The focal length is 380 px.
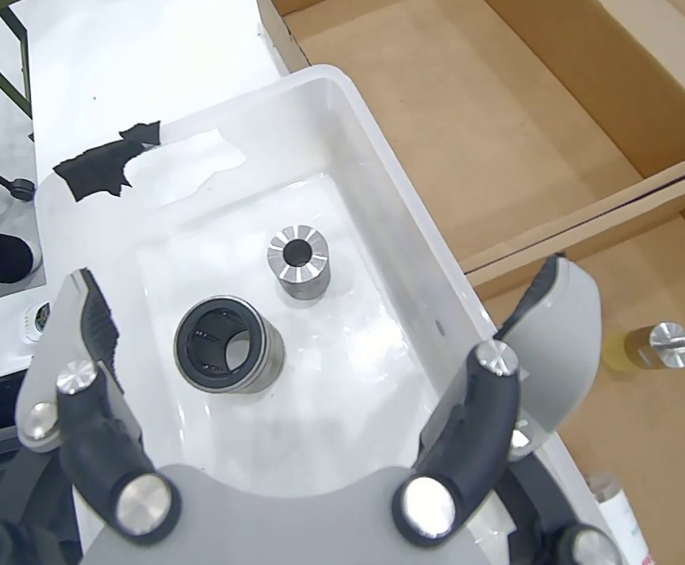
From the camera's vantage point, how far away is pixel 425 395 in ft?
0.844

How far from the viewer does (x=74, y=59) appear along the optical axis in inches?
13.57

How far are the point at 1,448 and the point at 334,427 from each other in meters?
0.602

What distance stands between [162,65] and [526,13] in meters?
0.338

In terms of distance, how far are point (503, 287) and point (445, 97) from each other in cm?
17.3

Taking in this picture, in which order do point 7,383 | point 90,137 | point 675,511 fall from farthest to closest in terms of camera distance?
point 7,383
point 90,137
point 675,511

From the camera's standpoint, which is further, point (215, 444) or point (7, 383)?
point (7, 383)

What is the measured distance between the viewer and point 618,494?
20.5 cm

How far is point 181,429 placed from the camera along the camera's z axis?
257 millimetres

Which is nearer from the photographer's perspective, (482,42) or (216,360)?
(216,360)

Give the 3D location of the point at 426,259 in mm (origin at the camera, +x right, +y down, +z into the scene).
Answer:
(41, -11, 193)

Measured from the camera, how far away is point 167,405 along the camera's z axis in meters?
0.259

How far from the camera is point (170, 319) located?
27.4cm

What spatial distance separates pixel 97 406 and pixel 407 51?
358mm

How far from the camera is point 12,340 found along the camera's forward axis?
1.611 ft

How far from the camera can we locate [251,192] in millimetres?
288

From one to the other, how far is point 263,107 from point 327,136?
0.058 meters

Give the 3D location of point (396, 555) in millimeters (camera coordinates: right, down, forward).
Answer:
(8, 39, 57)

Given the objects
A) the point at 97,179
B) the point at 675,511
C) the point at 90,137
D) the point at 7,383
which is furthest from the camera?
the point at 7,383

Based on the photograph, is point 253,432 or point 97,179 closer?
point 97,179

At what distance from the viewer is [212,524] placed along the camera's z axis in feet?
0.188

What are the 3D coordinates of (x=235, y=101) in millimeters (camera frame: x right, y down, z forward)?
(-63, -105, 208)

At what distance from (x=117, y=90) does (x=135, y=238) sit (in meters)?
0.172
